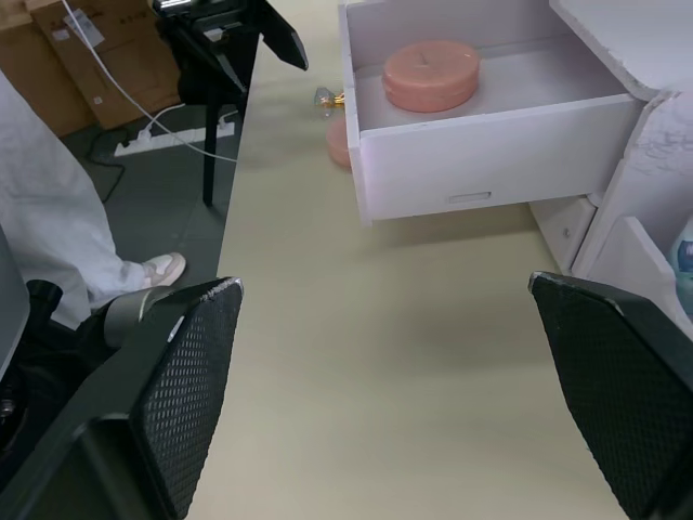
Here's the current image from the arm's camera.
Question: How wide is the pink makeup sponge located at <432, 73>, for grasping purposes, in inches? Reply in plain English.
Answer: roughly 2.1 inches

